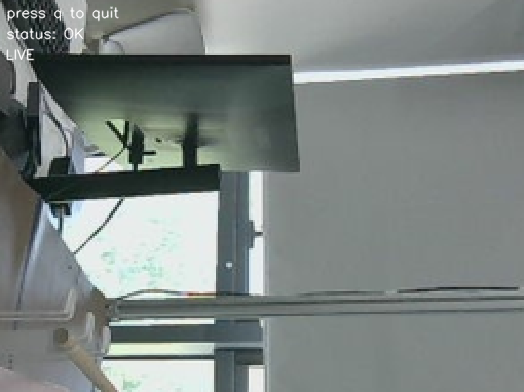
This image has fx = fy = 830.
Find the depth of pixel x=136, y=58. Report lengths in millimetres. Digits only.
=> 1004
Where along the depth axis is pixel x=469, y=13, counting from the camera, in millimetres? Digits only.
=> 2713
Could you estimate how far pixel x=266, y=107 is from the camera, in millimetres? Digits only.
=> 1115
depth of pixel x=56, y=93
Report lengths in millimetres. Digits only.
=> 1086
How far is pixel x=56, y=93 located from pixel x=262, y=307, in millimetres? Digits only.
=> 512
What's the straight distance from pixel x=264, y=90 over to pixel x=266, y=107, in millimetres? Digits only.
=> 57
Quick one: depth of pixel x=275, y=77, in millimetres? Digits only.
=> 1025
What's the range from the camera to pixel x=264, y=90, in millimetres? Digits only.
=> 1061
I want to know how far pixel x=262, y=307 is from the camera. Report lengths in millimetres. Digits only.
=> 1376
